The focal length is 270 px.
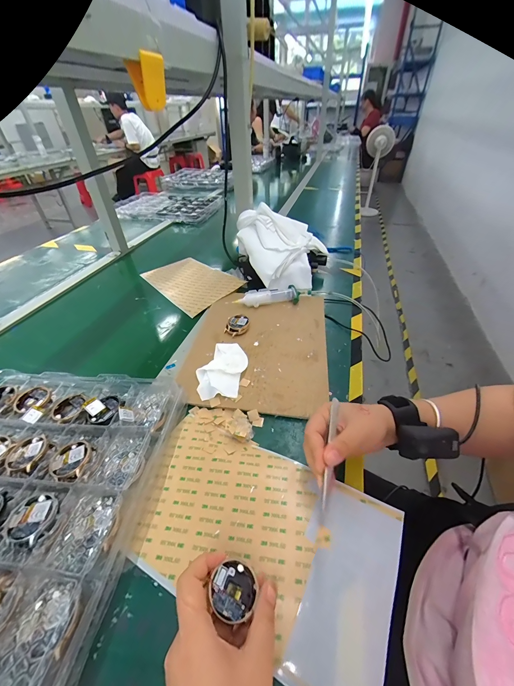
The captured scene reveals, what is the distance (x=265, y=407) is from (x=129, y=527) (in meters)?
0.217

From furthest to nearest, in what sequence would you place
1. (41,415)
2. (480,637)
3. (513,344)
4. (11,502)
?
1. (513,344)
2. (41,415)
3. (11,502)
4. (480,637)

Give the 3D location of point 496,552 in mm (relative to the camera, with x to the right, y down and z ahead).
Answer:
(175, 153, 198)

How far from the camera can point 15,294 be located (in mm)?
687

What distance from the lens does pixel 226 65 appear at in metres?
0.514

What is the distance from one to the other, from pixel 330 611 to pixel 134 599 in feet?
0.604

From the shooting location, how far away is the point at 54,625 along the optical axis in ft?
0.724

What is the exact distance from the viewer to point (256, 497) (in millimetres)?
315

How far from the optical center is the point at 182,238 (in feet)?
3.920

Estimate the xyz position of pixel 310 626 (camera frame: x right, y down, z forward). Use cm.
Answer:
(4.7, 25.2, 24.2)

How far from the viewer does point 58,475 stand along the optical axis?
1.009 feet

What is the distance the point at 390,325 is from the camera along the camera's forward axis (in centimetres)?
167.6

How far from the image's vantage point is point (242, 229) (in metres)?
0.657

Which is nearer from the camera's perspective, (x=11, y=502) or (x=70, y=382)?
(x=11, y=502)

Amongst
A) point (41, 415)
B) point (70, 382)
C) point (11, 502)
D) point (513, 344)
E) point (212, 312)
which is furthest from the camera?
point (513, 344)

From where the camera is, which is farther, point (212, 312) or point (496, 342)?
point (496, 342)

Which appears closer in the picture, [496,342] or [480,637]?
[480,637]

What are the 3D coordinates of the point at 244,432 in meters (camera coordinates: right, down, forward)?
(-0.017, 0.123, 0.371)

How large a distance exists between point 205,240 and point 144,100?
88.7 cm

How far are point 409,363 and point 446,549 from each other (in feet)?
4.216

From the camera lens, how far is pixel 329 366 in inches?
18.78

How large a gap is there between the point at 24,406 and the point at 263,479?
35.7 centimetres

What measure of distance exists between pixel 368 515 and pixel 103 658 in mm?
273
